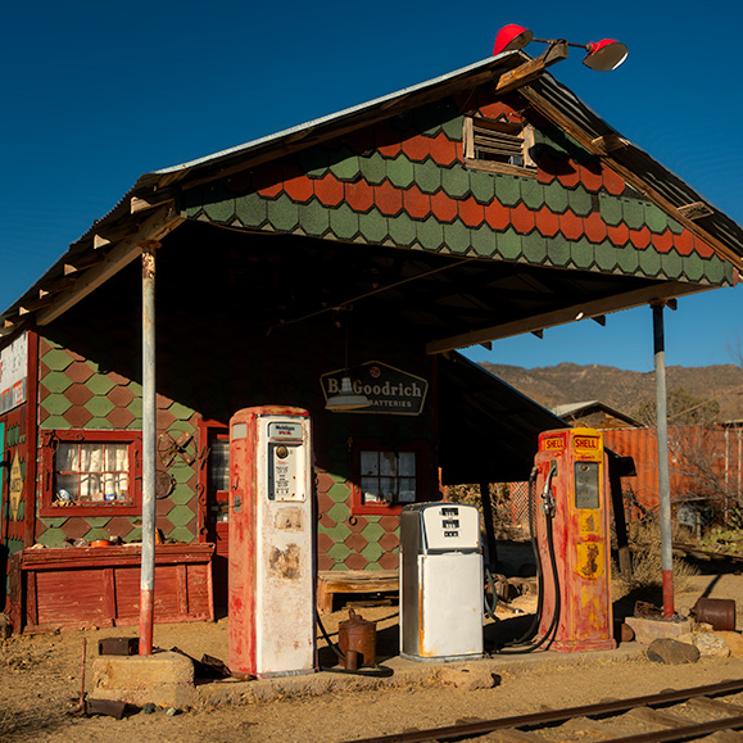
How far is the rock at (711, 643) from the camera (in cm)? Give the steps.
Edge pixels: (693, 645), (727, 645)
Actual size ≈ 35.5 cm
Size in the image = 727 − 693 = 34 px
Focal length ≈ 900 px
Distance = focal length × actual size / size in the image = 900 × 35.5 / 34 = 939.7 cm
